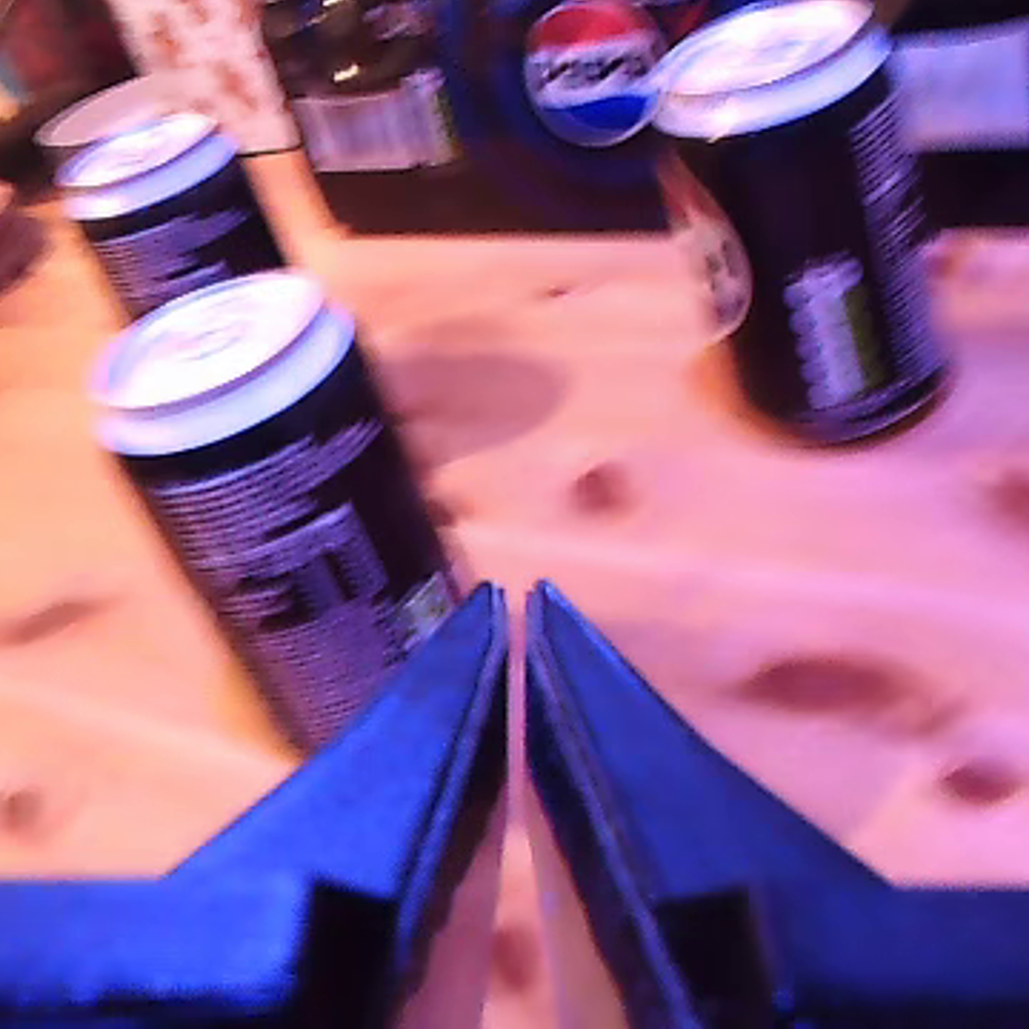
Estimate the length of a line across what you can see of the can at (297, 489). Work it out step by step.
Real span: about 5.7 cm
Opposite edges: (180, 564), (393, 429)
Span in the image = sqrt((393 - 180)^2 + (564 - 429)^2) = 252 px
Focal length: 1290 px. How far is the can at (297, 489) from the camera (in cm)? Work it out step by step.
Depth = focal length * real span / span in the image = 1290 * 5.7 / 252 = 29.2 cm
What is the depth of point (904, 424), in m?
0.377
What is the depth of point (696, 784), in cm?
8.9
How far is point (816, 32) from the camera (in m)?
0.341
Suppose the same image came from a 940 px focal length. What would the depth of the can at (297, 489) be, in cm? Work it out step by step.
Depth = focal length * real span / span in the image = 940 * 5.7 / 252 = 21.3 cm
